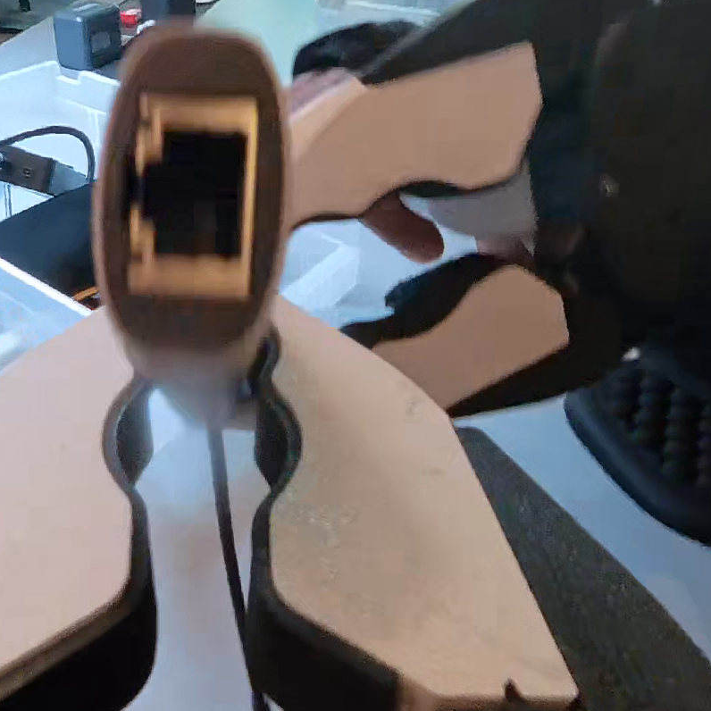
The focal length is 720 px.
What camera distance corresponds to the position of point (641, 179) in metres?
0.186

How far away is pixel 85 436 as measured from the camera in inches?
3.43

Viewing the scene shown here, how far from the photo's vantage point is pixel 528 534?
0.280ft

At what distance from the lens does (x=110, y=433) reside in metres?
0.089

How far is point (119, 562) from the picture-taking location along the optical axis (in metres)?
0.072

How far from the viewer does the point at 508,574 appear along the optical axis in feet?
0.262

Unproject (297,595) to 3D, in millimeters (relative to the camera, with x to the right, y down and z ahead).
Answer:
(-7, 24, 73)

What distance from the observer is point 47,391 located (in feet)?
0.306

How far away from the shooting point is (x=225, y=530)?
1.066 feet

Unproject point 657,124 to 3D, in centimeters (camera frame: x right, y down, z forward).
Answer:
(6.6, -5.3, 18.3)

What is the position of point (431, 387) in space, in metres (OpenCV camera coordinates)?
(0.016, 0.008, 0.179)

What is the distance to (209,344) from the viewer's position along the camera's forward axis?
6.0cm
